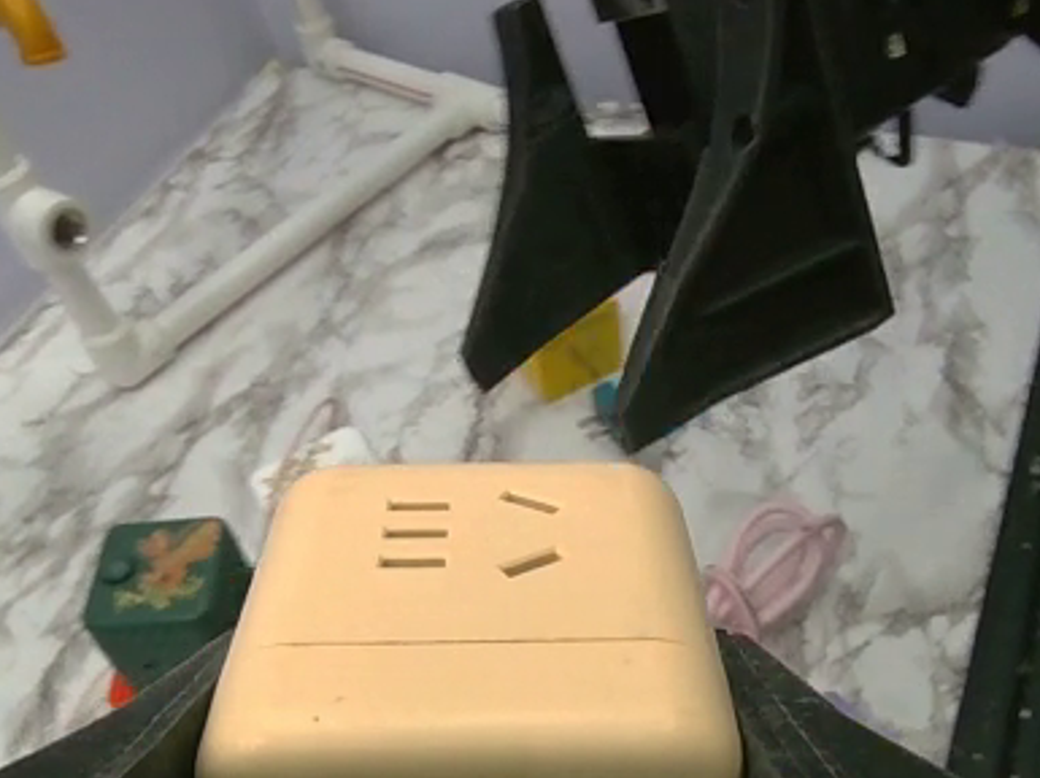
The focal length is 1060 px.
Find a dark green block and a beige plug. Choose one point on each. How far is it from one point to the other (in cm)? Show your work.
Dark green block: pixel (168, 587), depth ~ 43.5 cm
Beige plug: pixel (468, 771), depth ~ 10.3 cm
Offset in the image plane ~ 14.6 cm
Depth offset = 43.5 - 10.3 = 33.2 cm
Distance = sqrt(offset in the image plane**2 + depth offset**2) = sqrt(14.6**2 + 33.2**2) = 36.3 cm
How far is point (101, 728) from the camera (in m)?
0.105
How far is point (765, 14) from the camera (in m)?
0.245
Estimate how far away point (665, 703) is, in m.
0.105
